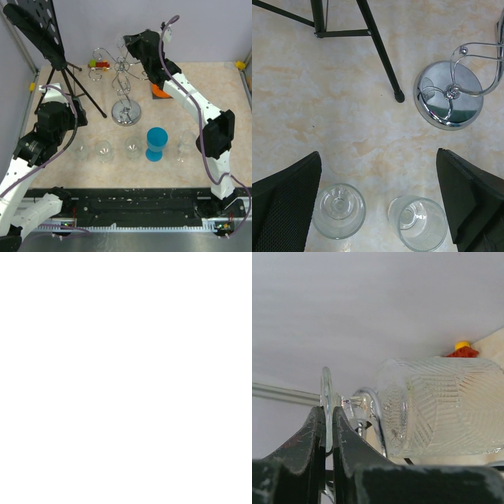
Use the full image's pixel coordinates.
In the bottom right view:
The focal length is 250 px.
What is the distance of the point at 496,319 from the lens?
18.42 inches

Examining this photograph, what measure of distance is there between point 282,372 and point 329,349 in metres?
0.164

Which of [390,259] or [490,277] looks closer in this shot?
[390,259]

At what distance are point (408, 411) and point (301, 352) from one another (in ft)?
1.411

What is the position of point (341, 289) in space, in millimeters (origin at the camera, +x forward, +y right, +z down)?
(375, -57, -135)

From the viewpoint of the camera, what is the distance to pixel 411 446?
5.63 inches

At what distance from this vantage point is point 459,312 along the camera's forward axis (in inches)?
17.55

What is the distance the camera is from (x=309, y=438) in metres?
0.090

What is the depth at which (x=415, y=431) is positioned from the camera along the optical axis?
0.143m

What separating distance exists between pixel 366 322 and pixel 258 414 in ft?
1.334

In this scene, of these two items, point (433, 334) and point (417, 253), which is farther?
point (433, 334)

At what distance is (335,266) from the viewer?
0.335m

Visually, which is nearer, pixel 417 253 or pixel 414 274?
pixel 417 253

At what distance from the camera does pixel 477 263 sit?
0.356m

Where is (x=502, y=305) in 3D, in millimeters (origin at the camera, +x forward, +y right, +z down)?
(435, 197, -118)

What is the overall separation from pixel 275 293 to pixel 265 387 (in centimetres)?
36.0

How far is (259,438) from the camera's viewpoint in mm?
612

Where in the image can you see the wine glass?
(447, 407)
